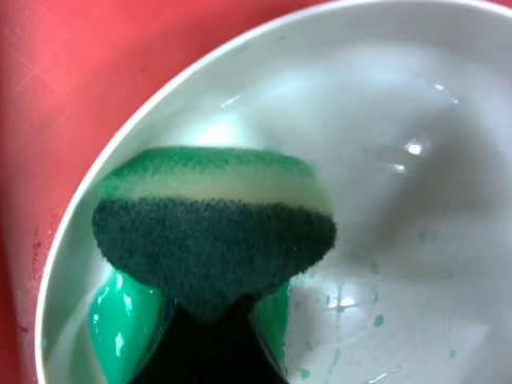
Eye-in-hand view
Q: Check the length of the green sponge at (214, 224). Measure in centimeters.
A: 5.9 cm.
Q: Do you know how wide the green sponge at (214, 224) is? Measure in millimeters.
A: 41 mm.
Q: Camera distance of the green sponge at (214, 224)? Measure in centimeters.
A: 8.4 cm.
